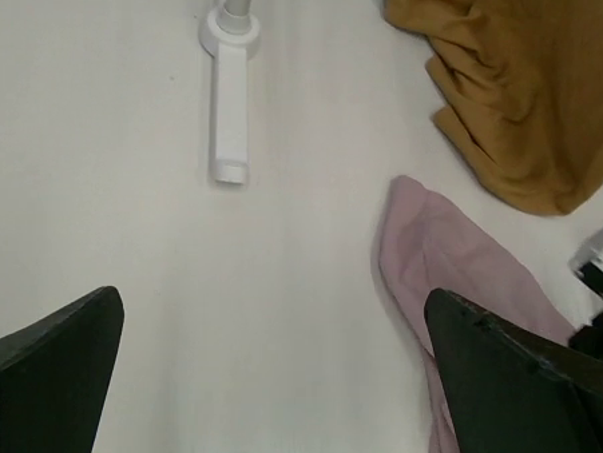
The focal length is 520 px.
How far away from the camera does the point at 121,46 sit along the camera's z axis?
1.696 ft

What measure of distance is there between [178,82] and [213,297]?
226mm

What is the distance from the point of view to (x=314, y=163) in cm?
50.8

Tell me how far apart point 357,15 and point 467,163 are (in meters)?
0.224

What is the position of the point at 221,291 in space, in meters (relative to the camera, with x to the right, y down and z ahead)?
(-0.066, 0.054, 0.425)

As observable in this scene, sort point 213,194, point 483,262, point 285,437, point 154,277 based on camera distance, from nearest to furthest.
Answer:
point 285,437
point 154,277
point 213,194
point 483,262

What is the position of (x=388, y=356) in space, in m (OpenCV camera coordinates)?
(0.072, 0.108, 0.435)

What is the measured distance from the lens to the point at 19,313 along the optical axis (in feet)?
1.241

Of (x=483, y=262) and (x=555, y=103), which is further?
(x=555, y=103)

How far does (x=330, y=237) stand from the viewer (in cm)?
47.5

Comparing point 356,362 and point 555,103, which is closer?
point 356,362

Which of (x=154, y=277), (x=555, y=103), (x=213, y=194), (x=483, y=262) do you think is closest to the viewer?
(x=154, y=277)

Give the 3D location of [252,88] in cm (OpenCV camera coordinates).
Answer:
(-5.1, -14.0, 53.2)

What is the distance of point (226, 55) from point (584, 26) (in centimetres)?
35.3

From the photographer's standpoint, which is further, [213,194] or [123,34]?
[123,34]

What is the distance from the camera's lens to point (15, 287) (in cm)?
38.6

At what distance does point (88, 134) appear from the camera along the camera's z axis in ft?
1.515

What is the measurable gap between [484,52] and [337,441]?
48.4cm

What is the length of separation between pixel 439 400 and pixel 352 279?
0.399 ft

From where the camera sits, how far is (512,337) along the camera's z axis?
107 millimetres

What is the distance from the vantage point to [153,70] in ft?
1.682

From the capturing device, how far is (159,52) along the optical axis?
524 millimetres

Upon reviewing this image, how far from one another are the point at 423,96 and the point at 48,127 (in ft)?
1.272
